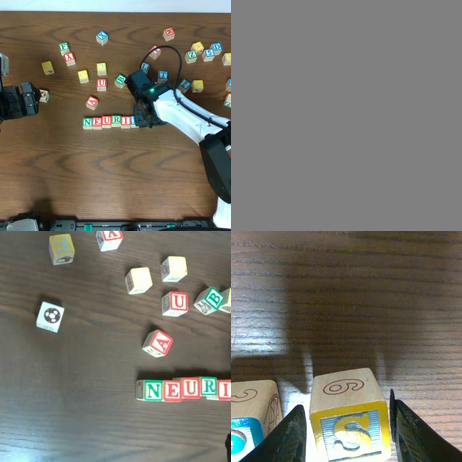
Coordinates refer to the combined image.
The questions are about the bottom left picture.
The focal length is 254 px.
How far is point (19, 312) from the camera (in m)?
0.35
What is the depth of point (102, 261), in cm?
39.8
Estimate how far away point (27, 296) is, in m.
0.36
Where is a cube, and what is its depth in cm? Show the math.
Position in the image: (157, 343)
Edges: (146, 337), (169, 349)
Size in the image = sqrt((169 - 146)**2 + (349 - 337)**2) = 26 px
True size ~ 3.9 cm
Distance = focal length * true size / size in the image = 254 * 3.9 / 26 = 38.1 cm
